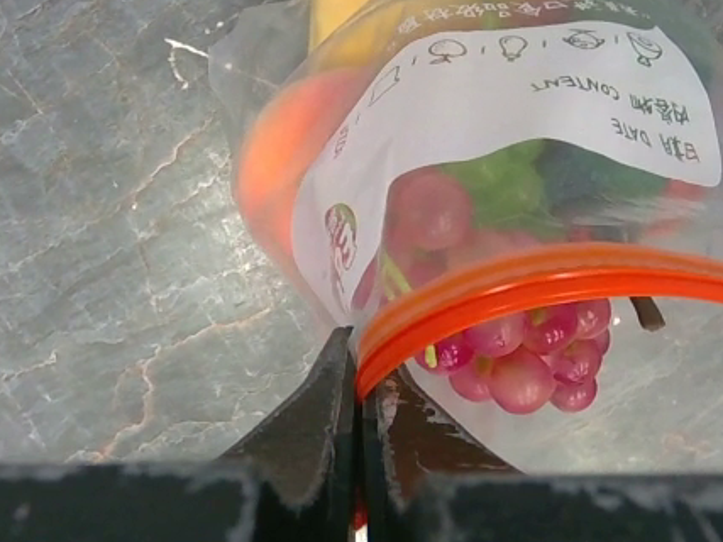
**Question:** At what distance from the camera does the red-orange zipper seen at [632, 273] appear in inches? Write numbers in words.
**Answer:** four inches

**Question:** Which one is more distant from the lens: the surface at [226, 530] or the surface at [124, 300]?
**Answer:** the surface at [124, 300]

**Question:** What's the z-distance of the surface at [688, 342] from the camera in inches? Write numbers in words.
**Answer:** fifteen inches

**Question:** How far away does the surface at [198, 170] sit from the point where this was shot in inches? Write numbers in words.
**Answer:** thirteen inches

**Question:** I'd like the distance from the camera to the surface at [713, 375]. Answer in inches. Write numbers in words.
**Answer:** fifteen inches

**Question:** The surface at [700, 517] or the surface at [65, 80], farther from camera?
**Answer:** the surface at [65, 80]

